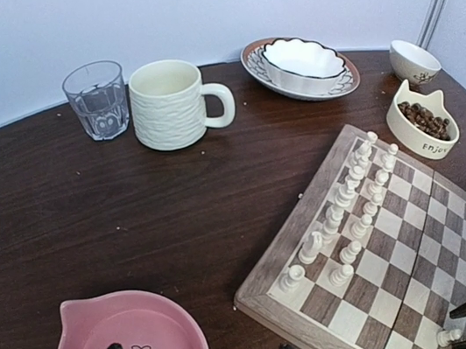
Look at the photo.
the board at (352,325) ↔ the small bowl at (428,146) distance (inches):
12
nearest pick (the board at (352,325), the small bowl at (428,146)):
board
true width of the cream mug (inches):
5
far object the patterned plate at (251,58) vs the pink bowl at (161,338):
patterned plate
